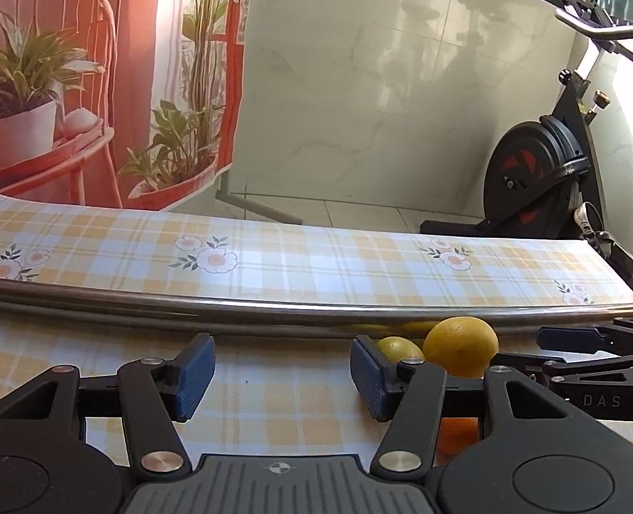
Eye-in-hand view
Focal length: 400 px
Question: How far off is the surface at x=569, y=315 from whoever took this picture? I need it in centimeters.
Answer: 35.5 cm

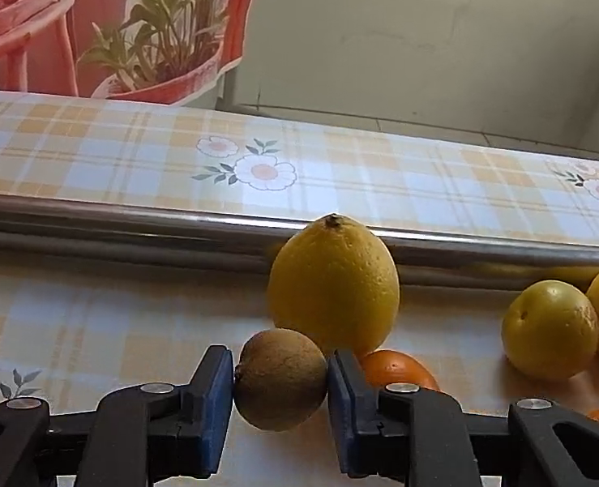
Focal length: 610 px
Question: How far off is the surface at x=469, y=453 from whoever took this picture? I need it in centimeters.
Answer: 8.2 cm

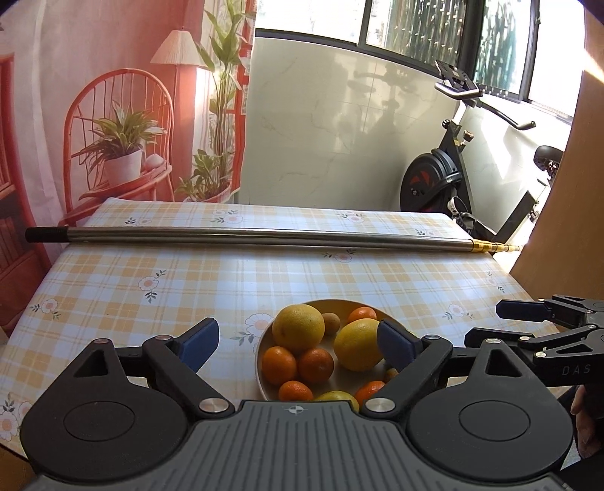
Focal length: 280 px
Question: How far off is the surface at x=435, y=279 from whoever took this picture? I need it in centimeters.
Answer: 45.9 cm

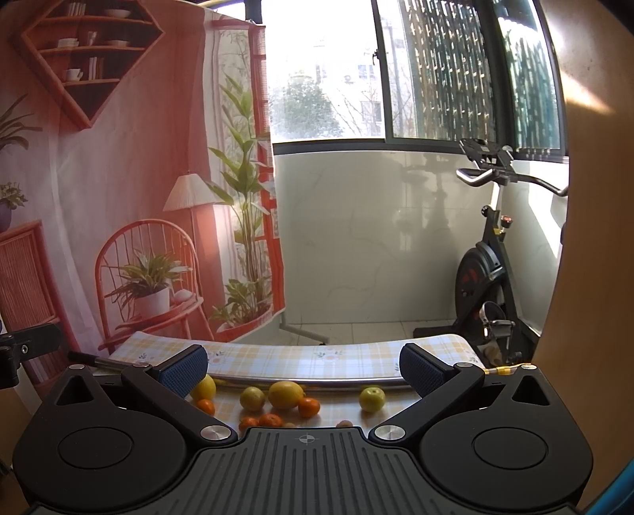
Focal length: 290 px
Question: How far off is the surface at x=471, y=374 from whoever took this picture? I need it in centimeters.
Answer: 7.8 cm

